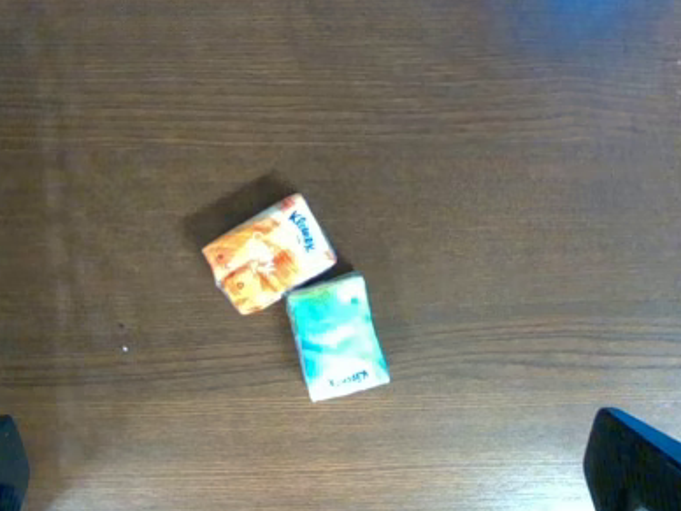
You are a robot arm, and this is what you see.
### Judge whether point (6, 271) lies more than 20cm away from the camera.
Yes

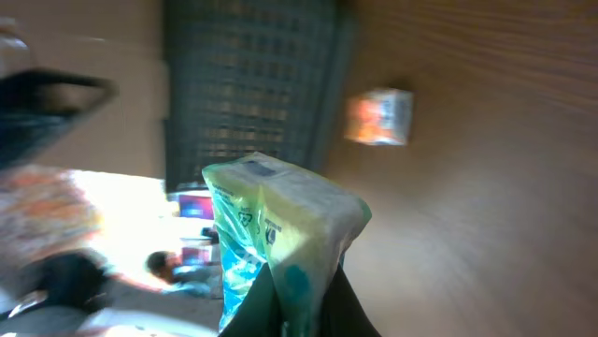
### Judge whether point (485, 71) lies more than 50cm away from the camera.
No

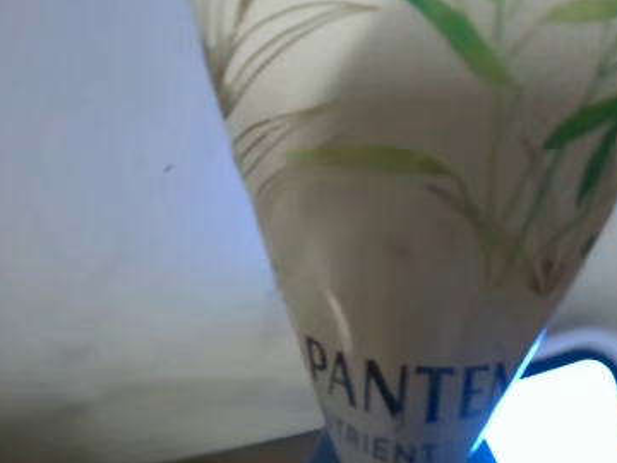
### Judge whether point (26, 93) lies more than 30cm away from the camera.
No

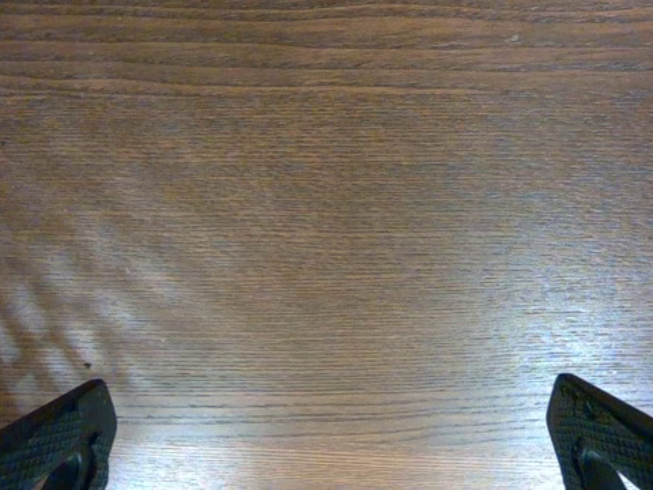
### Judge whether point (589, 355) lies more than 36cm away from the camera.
No

